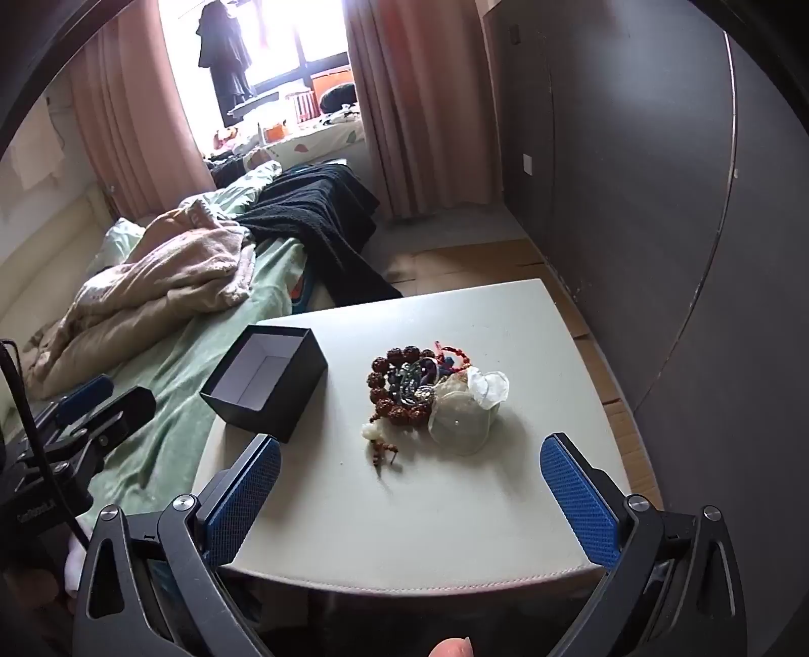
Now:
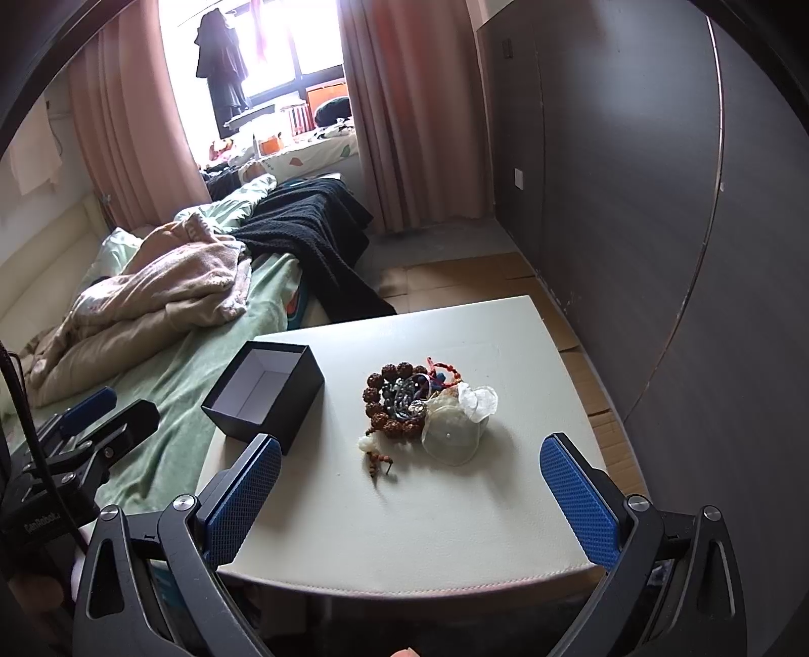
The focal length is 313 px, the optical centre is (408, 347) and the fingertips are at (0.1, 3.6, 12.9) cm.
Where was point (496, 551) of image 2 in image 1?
[505, 546]
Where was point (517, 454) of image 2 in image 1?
[529, 443]
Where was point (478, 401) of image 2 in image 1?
[489, 386]
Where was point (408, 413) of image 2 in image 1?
[414, 399]
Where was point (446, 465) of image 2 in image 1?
[455, 454]
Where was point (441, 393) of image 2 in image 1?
[449, 378]
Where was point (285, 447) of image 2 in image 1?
[286, 435]
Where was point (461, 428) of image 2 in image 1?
[470, 415]
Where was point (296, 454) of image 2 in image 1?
[297, 442]
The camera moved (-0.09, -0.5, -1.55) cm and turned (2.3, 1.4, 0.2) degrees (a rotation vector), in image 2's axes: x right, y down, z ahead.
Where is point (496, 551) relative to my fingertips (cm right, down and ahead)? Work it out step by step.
Same point in image 1: (505, 546)
Lens distortion: too large to triangulate
Depth by eye ≈ 20.2 cm
Right of the camera ≈ 6.9 cm
Down from the camera ≈ 16.2 cm
From the fingertips = (right, down, depth) − fingertips = (6.9, 16.2, 20.2) − (0.1, 3.6, 12.9) = (6.8, 12.6, 7.3) cm
Is that point where the fingertips would close? no
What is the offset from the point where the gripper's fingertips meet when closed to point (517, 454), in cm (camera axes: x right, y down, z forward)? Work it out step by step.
Same point in image 1: (529, 443)
Lens distortion: small
With the camera's turn undone = (529, 443) rotated by (-2.3, -1.4, -0.2) degrees = (522, 456)
Disparity in x = 522 − 517 = 5 px, too small to triangulate
Depth by eye ≈ 26.4 cm
Right of the camera ≈ 10.0 cm
Down from the camera ≈ 9.9 cm
From the fingertips = (right, down, depth) − fingertips = (10.0, 9.9, 26.4) − (0.1, 3.6, 12.9) = (9.9, 6.3, 13.5) cm
Is that point where the fingertips would close? no
